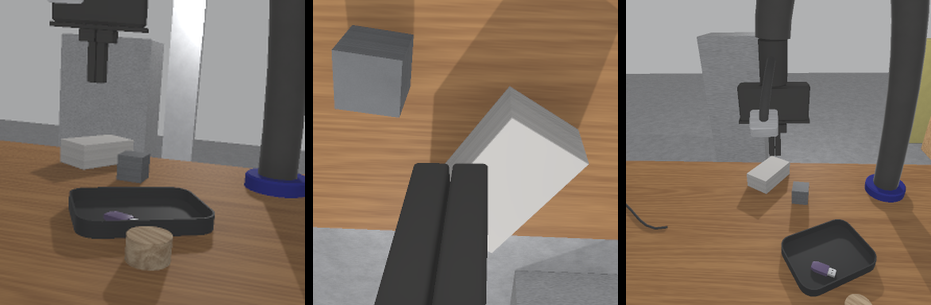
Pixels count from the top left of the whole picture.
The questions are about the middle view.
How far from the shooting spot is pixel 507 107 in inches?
9.35

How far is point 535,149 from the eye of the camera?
0.237 meters

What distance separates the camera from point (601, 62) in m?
0.239

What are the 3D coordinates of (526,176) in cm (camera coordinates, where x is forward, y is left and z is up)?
(25.0, -3.8, -1.5)

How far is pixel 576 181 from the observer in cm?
30.0

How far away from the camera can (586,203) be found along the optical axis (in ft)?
1.029

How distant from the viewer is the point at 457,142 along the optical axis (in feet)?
0.931

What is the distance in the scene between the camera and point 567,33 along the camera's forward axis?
0.229 m

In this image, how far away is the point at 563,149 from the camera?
23.6 centimetres

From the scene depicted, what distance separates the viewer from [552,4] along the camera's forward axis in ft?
0.718
